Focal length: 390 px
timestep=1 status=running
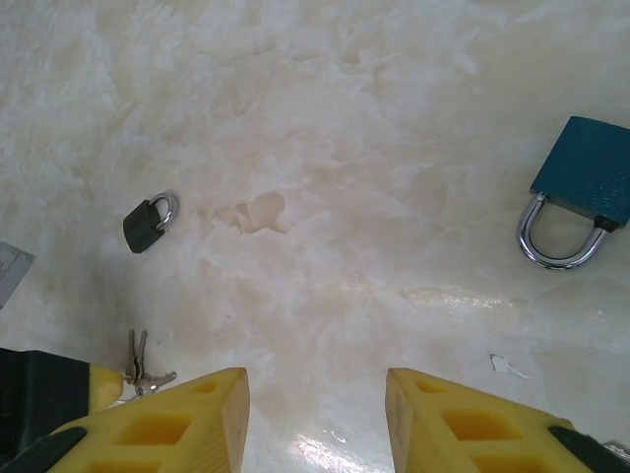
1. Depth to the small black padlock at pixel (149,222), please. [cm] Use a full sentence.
The distance from the camera to the small black padlock at pixel (149,222) is 28.9cm.
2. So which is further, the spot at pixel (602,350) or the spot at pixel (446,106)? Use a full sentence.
Of the spot at pixel (602,350) and the spot at pixel (446,106), the more remote from the camera is the spot at pixel (446,106).
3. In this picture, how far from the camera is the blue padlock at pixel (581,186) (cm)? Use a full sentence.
Seen from the camera, the blue padlock at pixel (581,186) lies at a depth of 15.5cm.
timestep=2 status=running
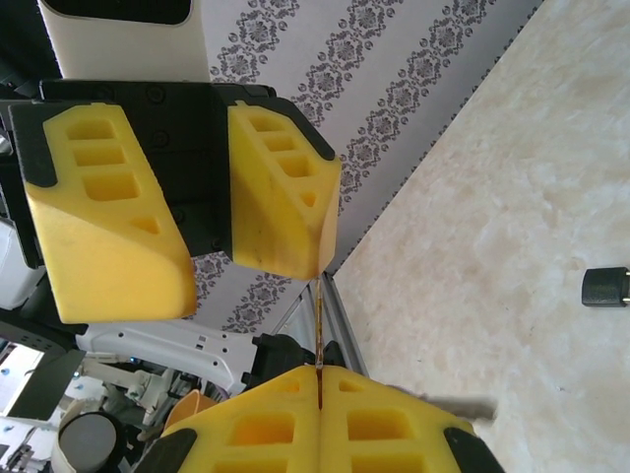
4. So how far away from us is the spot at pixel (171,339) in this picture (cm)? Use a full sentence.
The spot at pixel (171,339) has a depth from the camera of 44.3cm.
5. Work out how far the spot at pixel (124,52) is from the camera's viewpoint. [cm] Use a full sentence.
The spot at pixel (124,52) has a depth from the camera of 12.8cm.
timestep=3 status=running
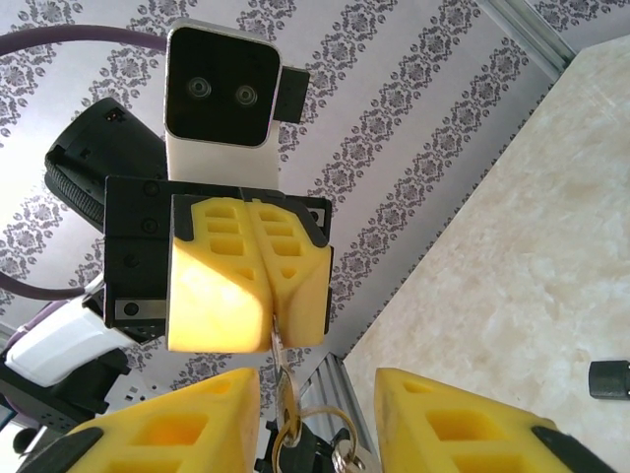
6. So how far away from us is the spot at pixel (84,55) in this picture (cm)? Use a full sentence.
The camera is separated from the spot at pixel (84,55) by 63.4cm.
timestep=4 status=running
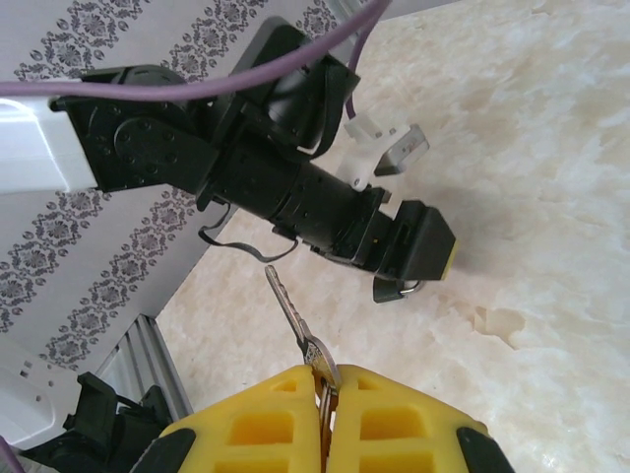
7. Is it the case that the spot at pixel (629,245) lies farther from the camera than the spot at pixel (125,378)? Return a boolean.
false
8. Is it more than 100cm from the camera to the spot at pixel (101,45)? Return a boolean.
false
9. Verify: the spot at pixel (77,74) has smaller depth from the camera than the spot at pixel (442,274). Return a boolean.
false
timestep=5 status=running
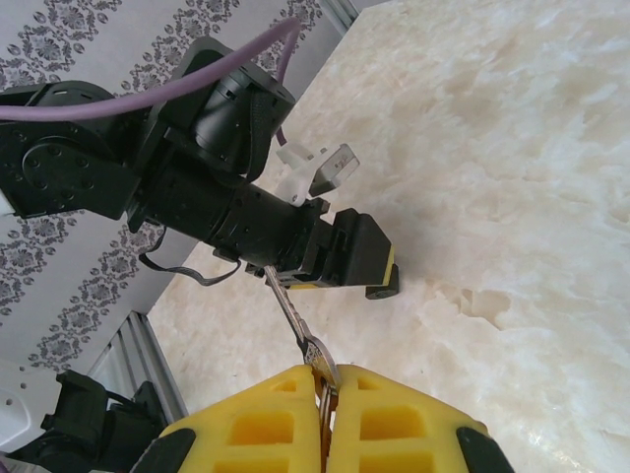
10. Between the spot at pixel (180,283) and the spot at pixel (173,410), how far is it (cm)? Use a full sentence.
The distance from the spot at pixel (173,410) to the spot at pixel (180,283) is 23.3cm.
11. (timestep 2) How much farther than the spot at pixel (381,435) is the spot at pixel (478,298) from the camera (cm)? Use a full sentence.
The spot at pixel (478,298) is more remote from the camera than the spot at pixel (381,435) by 35.0cm.
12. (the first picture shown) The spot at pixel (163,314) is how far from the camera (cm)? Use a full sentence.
The distance from the camera to the spot at pixel (163,314) is 28.4cm.
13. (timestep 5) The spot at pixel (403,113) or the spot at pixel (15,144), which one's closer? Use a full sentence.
Comparing the spot at pixel (15,144) with the spot at pixel (403,113), the nearer to the camera is the spot at pixel (15,144).
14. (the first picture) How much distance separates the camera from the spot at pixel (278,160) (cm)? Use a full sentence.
Relative to the camera, the spot at pixel (278,160) sits at a depth of 25.0cm.
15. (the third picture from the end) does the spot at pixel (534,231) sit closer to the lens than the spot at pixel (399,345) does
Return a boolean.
true
